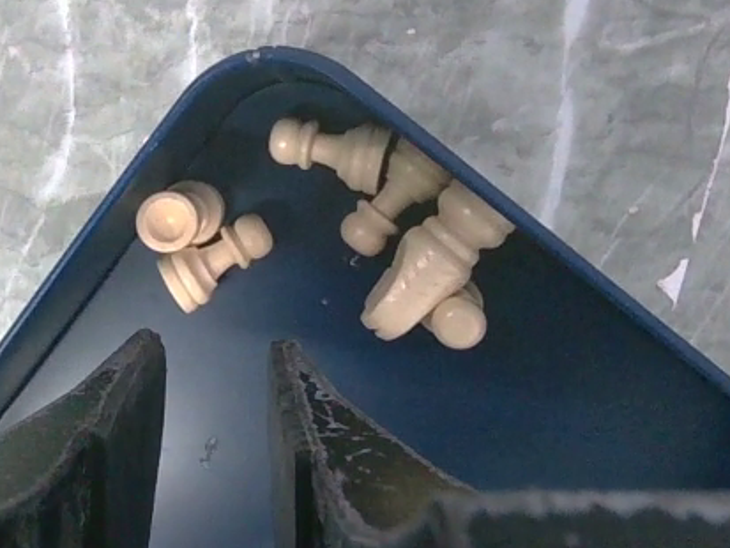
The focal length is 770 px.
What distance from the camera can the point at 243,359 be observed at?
0.194 m

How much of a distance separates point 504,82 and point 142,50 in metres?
0.090

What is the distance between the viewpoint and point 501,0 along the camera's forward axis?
0.612 ft

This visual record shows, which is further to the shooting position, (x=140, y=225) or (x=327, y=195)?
(x=327, y=195)

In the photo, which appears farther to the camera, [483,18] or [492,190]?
[483,18]

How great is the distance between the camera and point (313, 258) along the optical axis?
19.1 centimetres

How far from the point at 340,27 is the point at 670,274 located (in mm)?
99

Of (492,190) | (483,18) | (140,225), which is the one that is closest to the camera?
(492,190)

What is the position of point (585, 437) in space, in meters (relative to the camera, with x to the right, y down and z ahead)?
(0.053, 0.040, 0.198)

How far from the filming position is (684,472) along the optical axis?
0.199 m

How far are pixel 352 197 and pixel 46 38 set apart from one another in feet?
0.291

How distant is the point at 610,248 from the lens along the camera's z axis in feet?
0.640

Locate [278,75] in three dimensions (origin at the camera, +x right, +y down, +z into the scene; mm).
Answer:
(-18, -41, 158)

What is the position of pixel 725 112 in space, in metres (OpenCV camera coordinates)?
(0.083, -0.038, 0.191)

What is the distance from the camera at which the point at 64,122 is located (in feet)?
0.617

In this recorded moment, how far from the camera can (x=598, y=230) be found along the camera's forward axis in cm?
19.4

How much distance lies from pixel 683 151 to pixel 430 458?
0.096 meters

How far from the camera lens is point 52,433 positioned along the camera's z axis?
0.293ft

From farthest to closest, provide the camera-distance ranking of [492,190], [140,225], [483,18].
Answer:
[483,18]
[140,225]
[492,190]

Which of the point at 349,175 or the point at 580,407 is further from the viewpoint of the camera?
the point at 580,407

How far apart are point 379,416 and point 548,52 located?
98 mm

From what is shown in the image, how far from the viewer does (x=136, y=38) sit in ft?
0.609

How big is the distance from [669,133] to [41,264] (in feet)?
0.523
